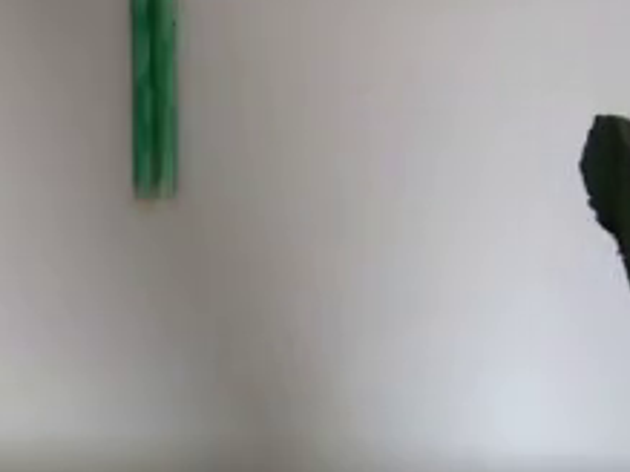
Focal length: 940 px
Prompt: What's the range from the camera to the spot at (573, 113)?
Response: approx. 310 mm

Prompt: What's the distance from my viewpoint to the spot at (4, 237)?
Response: approx. 302 mm

Prompt: Camera-to-spot at (484, 257) range?
Response: approx. 316 mm

Prompt: How far from the camera would you say the spot at (1, 125) is?
Response: approx. 296 mm

Prompt: Estimate the camera's range to the spot at (617, 436).
Response: approx. 331 mm

Prompt: 690 mm — is the spot at (119, 87) closer than that to the camera?
Response: yes

